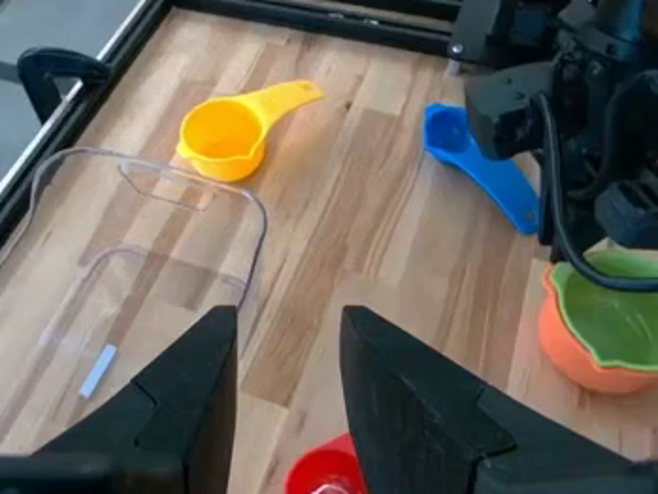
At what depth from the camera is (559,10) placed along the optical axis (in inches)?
21.83

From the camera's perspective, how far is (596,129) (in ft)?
1.162

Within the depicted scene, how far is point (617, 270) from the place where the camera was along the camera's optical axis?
43.3 cm

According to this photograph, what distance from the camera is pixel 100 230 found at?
49.7 centimetres

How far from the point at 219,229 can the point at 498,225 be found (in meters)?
0.225

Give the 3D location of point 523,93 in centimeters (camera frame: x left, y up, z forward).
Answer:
(-10.6, 8.6, 35.5)

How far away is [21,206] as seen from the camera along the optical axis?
0.500m

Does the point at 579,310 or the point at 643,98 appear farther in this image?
the point at 579,310

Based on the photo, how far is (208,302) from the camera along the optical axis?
0.465m

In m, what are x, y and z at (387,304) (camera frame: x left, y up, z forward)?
(-0.042, -0.043, 0.470)

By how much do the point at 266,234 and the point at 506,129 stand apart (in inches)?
8.53

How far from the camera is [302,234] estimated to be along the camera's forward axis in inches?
19.75

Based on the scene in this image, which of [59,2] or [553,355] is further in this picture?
[59,2]

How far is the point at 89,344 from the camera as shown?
1.450 feet

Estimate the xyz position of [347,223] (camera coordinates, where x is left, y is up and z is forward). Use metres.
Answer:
(-0.013, 0.020, 0.509)

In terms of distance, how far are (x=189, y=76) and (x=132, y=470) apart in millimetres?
606

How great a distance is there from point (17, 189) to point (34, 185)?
0.015 m

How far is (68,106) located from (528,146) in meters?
0.413

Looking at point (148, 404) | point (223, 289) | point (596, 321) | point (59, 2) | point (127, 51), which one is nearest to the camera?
point (148, 404)

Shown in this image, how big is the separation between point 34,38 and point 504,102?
2055mm

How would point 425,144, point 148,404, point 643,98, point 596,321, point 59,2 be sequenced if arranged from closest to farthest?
point 148,404
point 643,98
point 596,321
point 425,144
point 59,2

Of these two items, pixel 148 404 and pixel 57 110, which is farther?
pixel 57 110

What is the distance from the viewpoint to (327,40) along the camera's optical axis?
633 mm
